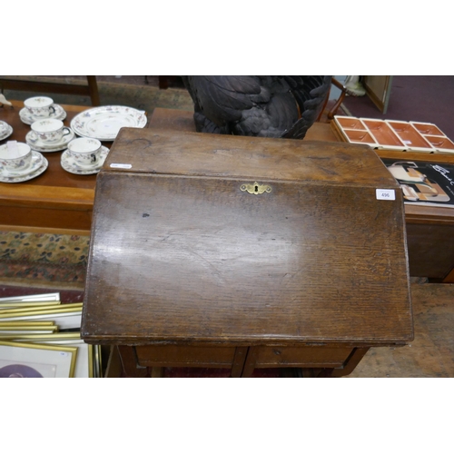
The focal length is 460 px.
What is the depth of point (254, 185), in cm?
103.4
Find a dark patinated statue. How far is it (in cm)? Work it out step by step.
Pixel: (257, 103)
Edges: (195, 103), (324, 101)
Apparent size = sqrt((324 - 195)^2 + (103 - 101)^2) = 129 px
Actual size ≈ 34.4 cm
Distance from the camera = focal length * actual size / apparent size = 460 * 34.4 / 129 = 122.7 cm
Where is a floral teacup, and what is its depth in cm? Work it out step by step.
Pixel: (50, 130)
Edges: (32, 129), (70, 132)
Apparent size = sqrt((70 - 32)^2 + (132 - 129)^2) = 38 px
Actual size ≈ 11.4 cm
Distance from the camera = focal length * actual size / apparent size = 460 * 11.4 / 38 = 138.0 cm
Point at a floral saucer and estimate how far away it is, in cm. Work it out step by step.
Pixel: (80, 170)
Edges: (62, 166), (104, 160)
Apparent size = sqrt((104 - 62)^2 + (166 - 160)^2) = 42 px
Actual size ≈ 12.1 cm
Distance from the camera = focal length * actual size / apparent size = 460 * 12.1 / 42 = 132.5 cm
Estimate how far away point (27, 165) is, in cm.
125.8
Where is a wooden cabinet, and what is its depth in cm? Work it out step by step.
Pixel: (245, 253)
Edges: (93, 245), (406, 261)
Apparent size = sqrt((406 - 93)^2 + (261 - 245)^2) = 313 px
Actual size ≈ 67.8 cm
Distance from the camera = focal length * actual size / apparent size = 460 * 67.8 / 313 = 99.6 cm
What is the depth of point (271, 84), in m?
1.288
